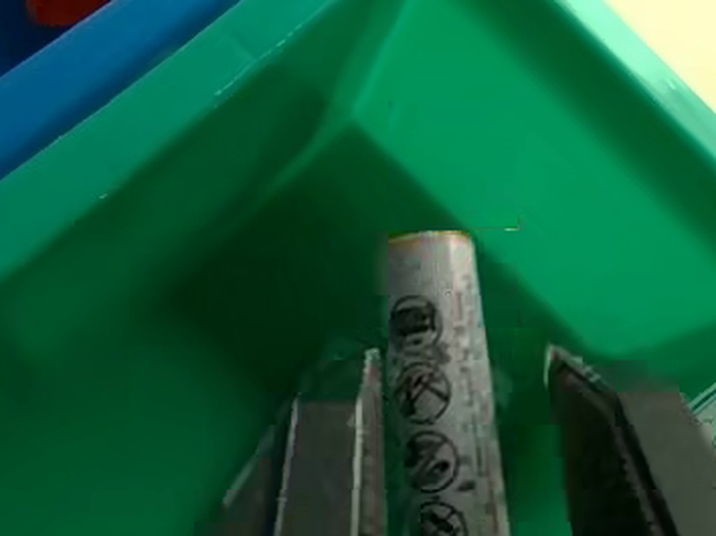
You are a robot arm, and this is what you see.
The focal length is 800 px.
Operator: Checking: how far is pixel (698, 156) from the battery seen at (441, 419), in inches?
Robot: 3.2 in
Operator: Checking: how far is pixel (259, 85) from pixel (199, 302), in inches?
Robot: 2.7 in
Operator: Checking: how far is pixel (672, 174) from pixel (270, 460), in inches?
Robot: 5.0 in
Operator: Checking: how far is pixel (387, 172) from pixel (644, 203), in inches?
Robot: 2.7 in
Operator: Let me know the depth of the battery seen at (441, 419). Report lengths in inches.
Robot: 4.9 in
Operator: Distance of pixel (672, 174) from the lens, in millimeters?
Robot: 167 mm
